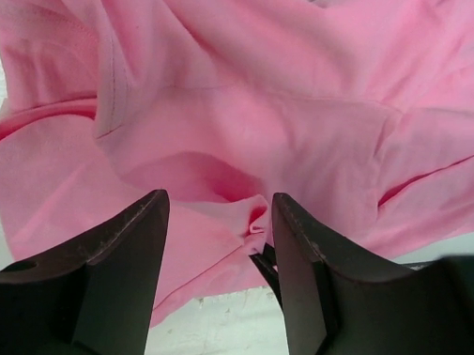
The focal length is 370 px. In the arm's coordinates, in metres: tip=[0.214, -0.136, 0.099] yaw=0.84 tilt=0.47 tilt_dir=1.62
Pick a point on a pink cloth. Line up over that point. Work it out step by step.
Pink cloth: at (378, 100)
Spot straight below the gripper: (180, 120)
Gap right in the picture ≈ 0.133 m
Gap up in the picture ≈ -0.004 m
Picture right, in the arm's axes = (cos(yaw), sin(yaw)) = (cos(0.84), sin(0.84)) = (0.667, 0.745)
Picture up, in the arm's axes = (-sin(yaw), cos(yaw)) = (-0.745, 0.667)
Move = gap right × picture right + gap up × picture up = 0.133 × (0.667, 0.745) + (-0.004) × (-0.745, 0.667) = (0.092, 0.096) m
Target = tip + move = (0.214, -0.136) + (0.092, 0.096) = (0.306, -0.040) m
Length of the move = √(0.092² + 0.096²) = 0.133 m
Already lined up (within 0.02 m)? 0.133 ≥ 0.02, so no
